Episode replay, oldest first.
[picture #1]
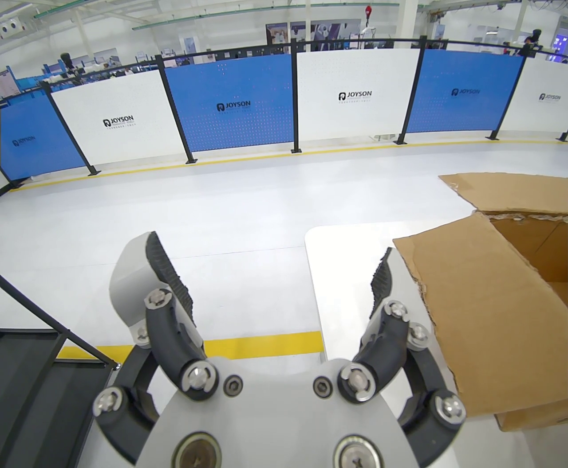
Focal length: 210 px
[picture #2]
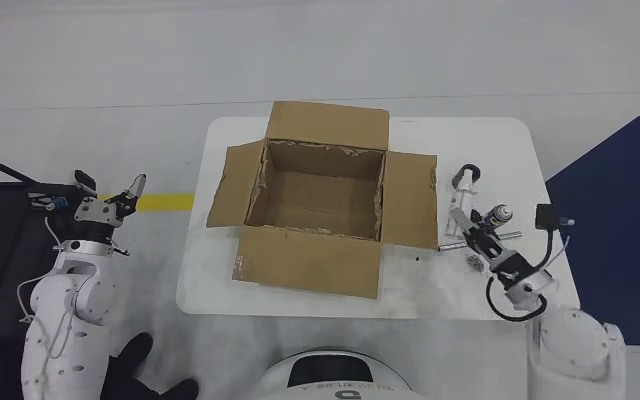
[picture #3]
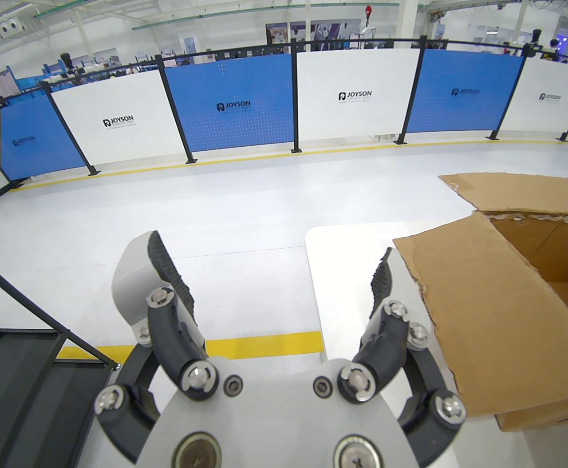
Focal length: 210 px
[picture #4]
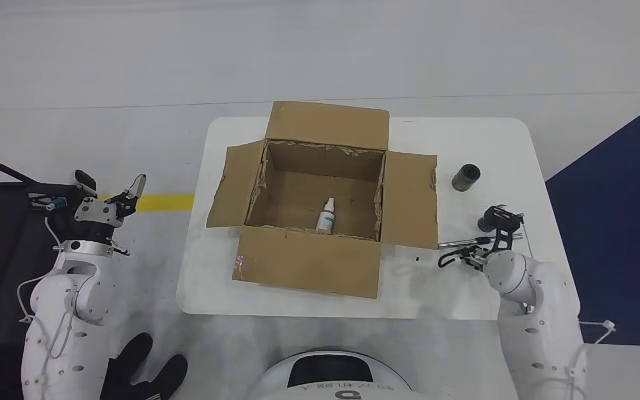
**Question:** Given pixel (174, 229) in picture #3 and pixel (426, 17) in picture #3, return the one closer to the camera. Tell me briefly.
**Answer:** Closer: pixel (174, 229) in picture #3

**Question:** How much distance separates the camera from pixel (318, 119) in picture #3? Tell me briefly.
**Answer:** Approximately 8.1 ft.

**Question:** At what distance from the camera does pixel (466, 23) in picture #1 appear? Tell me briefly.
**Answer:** About 15.3 ft.

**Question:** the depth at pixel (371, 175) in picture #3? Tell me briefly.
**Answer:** Estimated at 6.8 ft.

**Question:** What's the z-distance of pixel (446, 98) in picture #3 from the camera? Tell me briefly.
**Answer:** Looks like 7.7 ft.

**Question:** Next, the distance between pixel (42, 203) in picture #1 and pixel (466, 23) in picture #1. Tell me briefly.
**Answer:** Looks like 30.7 ft.

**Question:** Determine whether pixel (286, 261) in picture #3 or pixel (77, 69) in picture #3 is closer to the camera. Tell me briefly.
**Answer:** Pixel (286, 261) in picture #3, by the look of it.

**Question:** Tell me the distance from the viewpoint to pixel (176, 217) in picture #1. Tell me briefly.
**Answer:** The depth is 5.8 ft.

